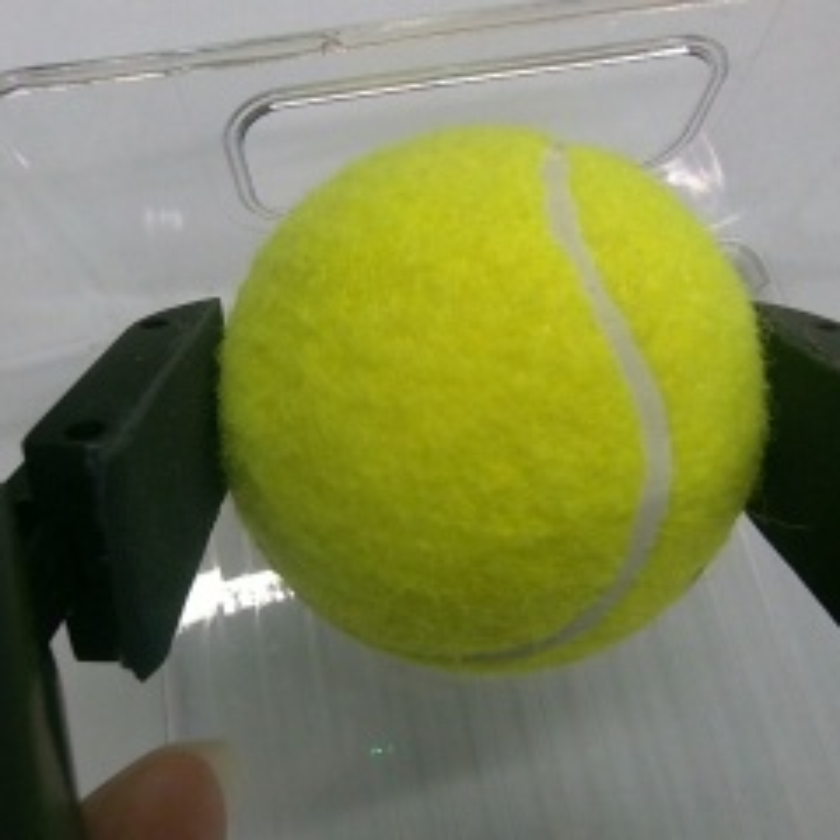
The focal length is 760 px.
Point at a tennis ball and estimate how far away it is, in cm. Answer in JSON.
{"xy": [495, 379], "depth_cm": 7.7}
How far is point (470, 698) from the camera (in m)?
0.150
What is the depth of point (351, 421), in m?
0.081
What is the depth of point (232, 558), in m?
0.160
